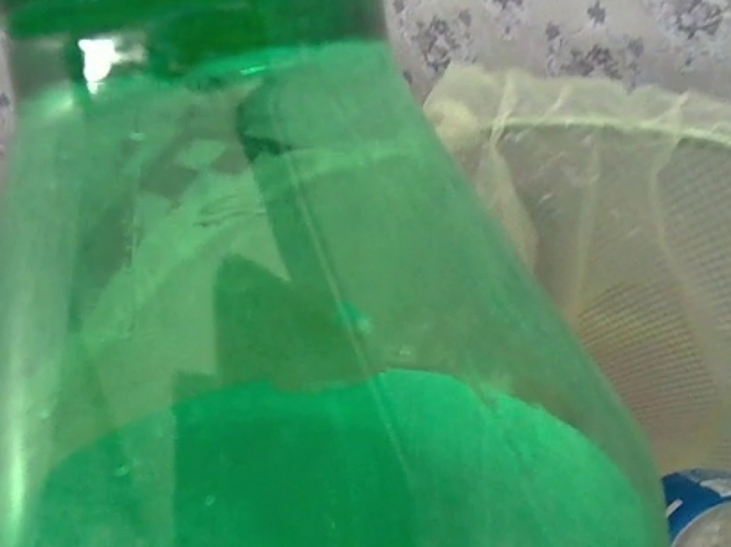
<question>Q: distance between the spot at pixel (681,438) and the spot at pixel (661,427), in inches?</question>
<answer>0.3 inches</answer>
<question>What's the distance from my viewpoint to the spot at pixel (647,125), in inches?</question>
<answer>Maybe 7.7 inches.</answer>
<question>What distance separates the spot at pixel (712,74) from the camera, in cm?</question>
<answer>43.8 centimetres, roughly.</answer>
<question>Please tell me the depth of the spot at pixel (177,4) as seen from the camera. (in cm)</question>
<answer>Depth: 5.6 centimetres.</answer>
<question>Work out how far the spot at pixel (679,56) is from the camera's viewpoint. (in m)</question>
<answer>0.440 metres or so.</answer>
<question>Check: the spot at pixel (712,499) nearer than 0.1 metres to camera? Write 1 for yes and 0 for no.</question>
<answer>0</answer>
